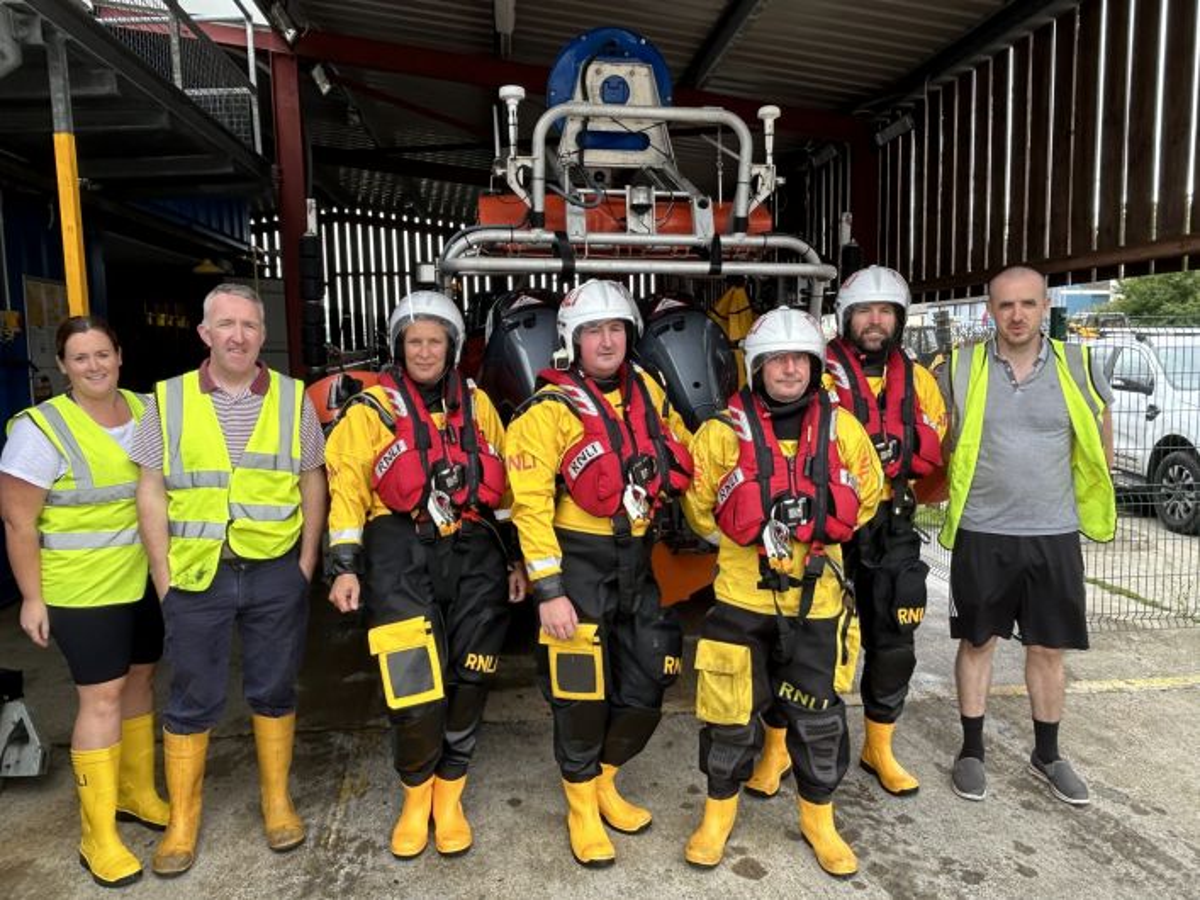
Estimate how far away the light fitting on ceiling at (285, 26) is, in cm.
546.5
